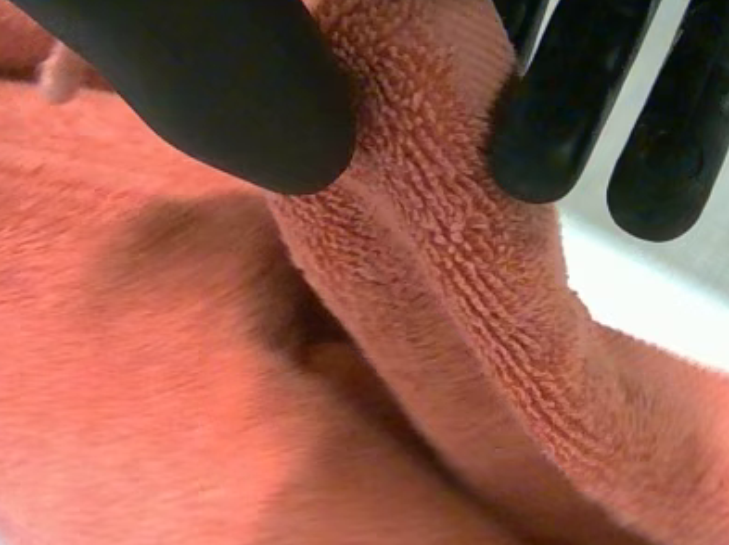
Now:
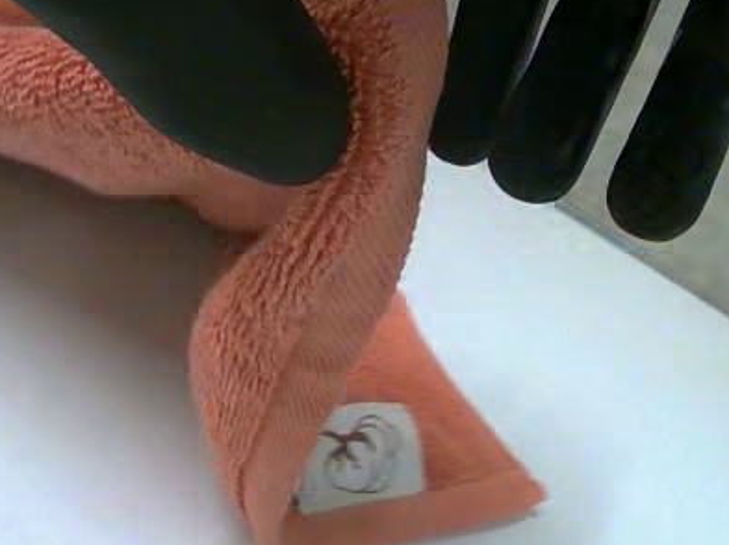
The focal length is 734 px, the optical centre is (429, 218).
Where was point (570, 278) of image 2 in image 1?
[692, 358]
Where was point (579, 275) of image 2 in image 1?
[700, 352]
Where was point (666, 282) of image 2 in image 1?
out of view
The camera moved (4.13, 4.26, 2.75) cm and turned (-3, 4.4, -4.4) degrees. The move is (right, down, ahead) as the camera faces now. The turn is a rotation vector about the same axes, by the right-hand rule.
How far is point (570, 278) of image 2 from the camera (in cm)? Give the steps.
In image 1: (692, 358)
Lens distortion: small
Without the rotation = (692, 358) rotated by (3, -4.4, 4.4) degrees = (618, 333)
Disparity in y = 333 - 278 = 55 px
Pixels from centre = 333 - 218 = 115 px
Depth = (focal length · move down - pixels from centre · move ahead) / disparity = (734 · 4.26 - 115 · 2.75) / 55 = (3126.84 - 316.25) / 55 = 2810.59 / 55 = 51.1 cm
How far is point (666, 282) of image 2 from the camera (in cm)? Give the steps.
In image 1: out of view, so can't triangulate
Depth by eye ≈ 58.9 cm
